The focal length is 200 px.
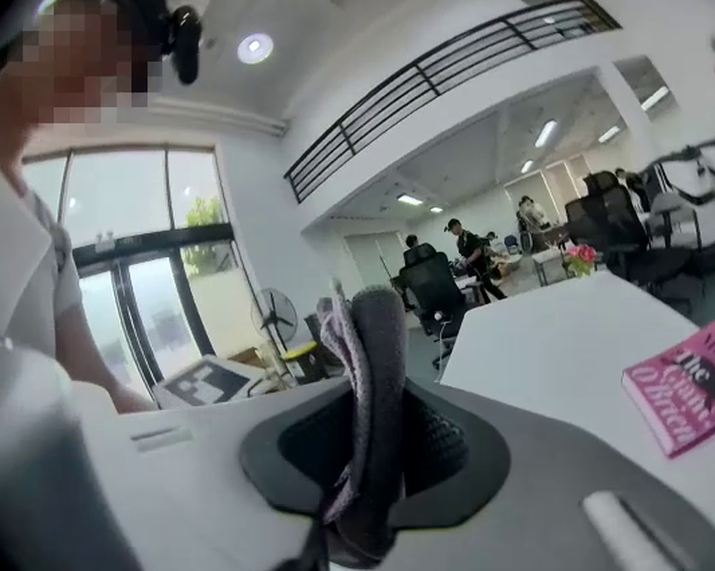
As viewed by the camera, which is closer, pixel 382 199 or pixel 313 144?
pixel 313 144

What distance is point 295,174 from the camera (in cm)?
380.1

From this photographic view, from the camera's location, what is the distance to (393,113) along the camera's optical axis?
2.41 metres

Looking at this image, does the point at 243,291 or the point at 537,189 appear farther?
the point at 537,189

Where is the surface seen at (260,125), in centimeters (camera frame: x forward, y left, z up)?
(345.3, 213.6, 334.7)

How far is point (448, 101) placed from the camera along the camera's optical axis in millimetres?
1829

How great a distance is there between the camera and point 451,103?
182.7 centimetres

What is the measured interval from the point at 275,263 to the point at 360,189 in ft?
5.99

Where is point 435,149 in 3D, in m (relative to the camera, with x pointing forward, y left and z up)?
(2.844, -1.258, 2.300)

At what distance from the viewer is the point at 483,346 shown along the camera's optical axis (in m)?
0.51

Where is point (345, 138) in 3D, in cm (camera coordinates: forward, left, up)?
(293.7, 25.3, 243.6)

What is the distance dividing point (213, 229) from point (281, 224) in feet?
3.80

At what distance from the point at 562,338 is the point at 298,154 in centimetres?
467.0

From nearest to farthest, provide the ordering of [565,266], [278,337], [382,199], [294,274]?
[565,266] → [278,337] → [294,274] → [382,199]

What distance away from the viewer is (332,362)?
9.561 ft

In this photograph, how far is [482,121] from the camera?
7.216 ft

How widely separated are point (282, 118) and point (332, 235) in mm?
2901

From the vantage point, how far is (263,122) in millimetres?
3434

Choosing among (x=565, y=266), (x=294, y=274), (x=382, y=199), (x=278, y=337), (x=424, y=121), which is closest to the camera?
(x=565, y=266)

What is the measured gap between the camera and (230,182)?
9.842ft

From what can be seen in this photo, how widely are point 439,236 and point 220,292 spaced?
6194 mm

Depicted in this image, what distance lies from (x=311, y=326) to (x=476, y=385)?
2753 millimetres
